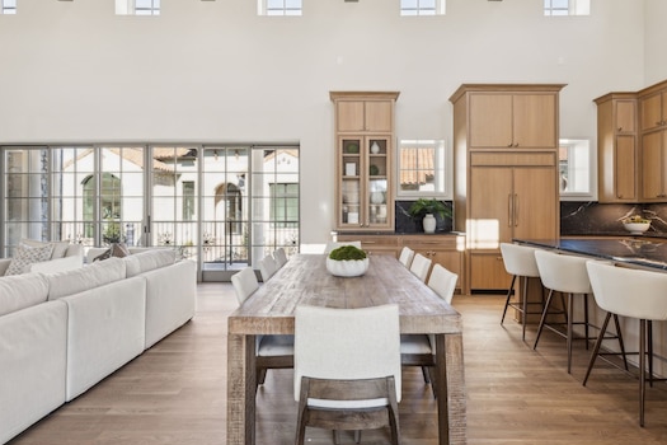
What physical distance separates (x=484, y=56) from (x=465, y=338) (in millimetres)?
4163

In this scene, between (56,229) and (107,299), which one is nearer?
(107,299)

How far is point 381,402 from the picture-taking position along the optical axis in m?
1.56

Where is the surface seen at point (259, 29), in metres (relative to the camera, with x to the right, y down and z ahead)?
(-1.08, -2.84, 5.66)

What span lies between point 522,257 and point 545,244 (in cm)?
25

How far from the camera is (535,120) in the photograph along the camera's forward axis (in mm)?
4927

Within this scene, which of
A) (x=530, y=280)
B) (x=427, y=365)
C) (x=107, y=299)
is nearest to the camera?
(x=427, y=365)

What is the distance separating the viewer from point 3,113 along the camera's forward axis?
5772 millimetres

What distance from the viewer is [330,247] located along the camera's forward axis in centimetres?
429

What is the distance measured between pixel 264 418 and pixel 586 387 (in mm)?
2058

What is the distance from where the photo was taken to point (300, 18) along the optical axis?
18.4 feet

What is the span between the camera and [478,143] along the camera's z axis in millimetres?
4993

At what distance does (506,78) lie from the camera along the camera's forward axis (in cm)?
555

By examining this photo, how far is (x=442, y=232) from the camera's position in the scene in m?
5.66

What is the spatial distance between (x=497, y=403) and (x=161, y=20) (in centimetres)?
627

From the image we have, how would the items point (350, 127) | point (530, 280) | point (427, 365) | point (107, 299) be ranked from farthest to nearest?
point (350, 127)
point (530, 280)
point (107, 299)
point (427, 365)

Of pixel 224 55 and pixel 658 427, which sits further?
pixel 224 55

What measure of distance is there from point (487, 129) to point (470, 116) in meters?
0.27

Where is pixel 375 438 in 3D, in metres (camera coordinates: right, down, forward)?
(0.22, 1.10, 2.06)

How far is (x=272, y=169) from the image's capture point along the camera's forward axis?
5.97 m

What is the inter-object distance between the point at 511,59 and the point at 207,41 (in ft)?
14.6

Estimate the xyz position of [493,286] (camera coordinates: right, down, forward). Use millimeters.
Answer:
(2080, 823, 5063)
